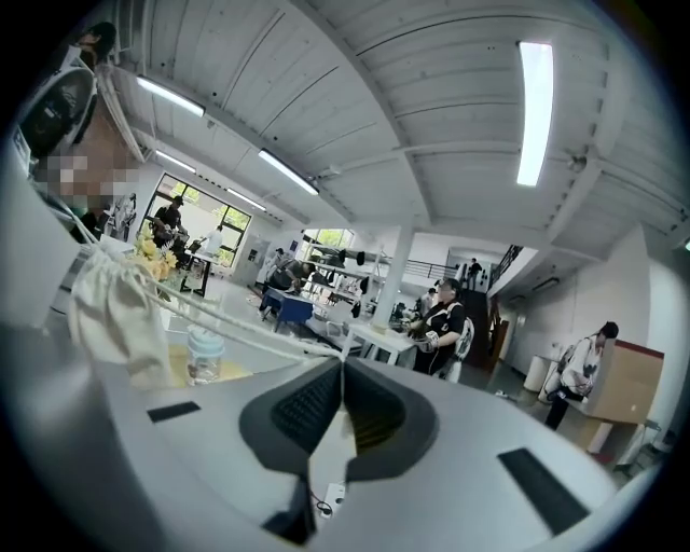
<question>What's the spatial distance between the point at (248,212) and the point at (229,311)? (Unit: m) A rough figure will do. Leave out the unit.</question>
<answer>3.7</answer>
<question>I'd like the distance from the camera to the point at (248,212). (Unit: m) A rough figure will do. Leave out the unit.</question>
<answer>4.7</answer>
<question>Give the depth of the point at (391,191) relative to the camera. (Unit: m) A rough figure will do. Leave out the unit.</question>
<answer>2.6</answer>
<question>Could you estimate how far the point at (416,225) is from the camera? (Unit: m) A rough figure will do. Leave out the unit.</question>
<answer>2.9</answer>
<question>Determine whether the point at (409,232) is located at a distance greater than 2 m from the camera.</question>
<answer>Yes.</answer>
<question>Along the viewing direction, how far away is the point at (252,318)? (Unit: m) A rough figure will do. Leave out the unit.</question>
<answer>2.8</answer>
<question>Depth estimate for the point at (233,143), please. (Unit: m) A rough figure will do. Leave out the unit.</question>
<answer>2.1</answer>
